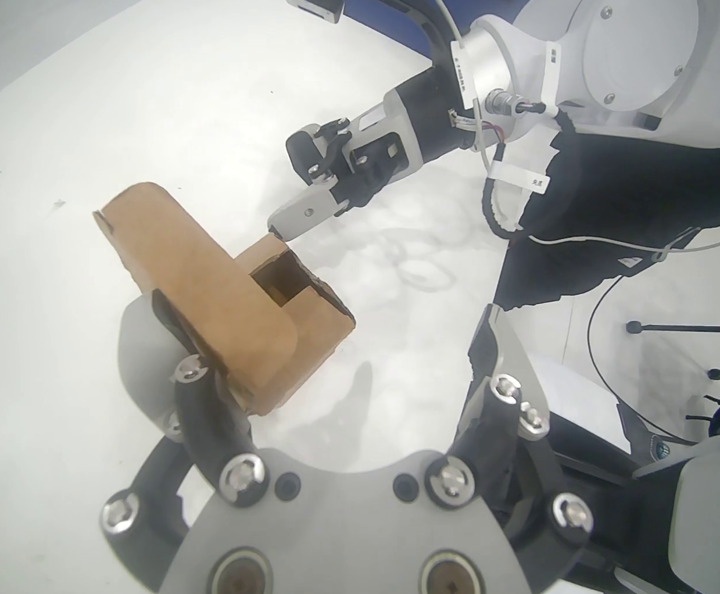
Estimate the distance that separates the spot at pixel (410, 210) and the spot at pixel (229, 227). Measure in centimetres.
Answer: 19.3 cm
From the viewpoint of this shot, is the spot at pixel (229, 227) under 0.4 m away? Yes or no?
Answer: Yes
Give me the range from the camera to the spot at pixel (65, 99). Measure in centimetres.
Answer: 25.8 cm
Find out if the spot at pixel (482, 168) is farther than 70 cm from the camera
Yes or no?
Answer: No
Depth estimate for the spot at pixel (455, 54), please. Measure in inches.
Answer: 5.8 in
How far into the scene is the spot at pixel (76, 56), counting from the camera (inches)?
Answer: 10.8 in
